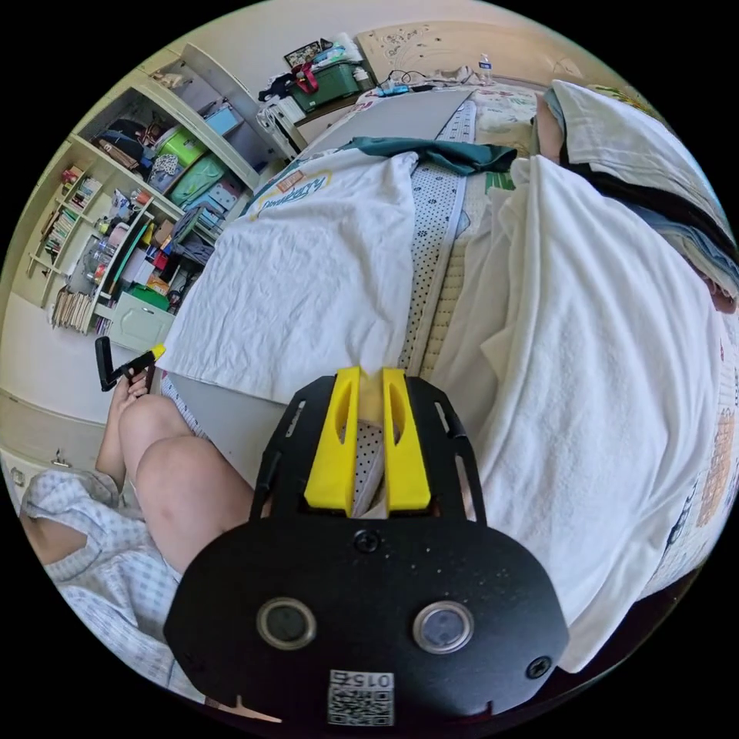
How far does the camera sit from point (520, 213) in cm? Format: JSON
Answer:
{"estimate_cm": 10.4}
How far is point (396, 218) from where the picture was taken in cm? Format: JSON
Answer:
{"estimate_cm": 24.6}
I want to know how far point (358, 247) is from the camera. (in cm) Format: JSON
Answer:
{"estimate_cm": 25.0}
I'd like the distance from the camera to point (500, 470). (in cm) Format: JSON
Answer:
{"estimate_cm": 9.4}
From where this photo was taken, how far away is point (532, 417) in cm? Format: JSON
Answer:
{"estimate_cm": 9.1}
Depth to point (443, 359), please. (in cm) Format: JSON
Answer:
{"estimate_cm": 18.3}
